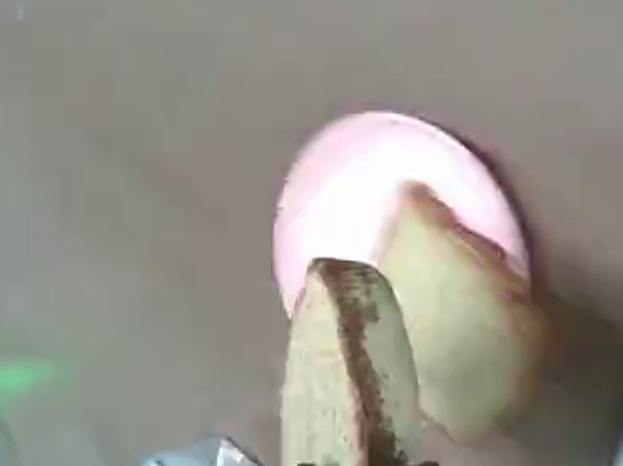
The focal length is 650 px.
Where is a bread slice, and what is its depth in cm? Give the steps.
Position in the image: (476, 324)
Edges: (432, 194), (502, 424)
Span in the image = √((502 - 432)² + (424 - 194)²) = 240 px
Real span ≈ 14.2 cm
Distance = focal length × real span / span in the image = 650 × 14.2 / 240 = 38.5 cm
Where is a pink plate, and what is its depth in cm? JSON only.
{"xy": [346, 177], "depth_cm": 44.0}
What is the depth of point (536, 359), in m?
0.34
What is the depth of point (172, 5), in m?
0.54
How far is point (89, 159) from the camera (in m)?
0.66
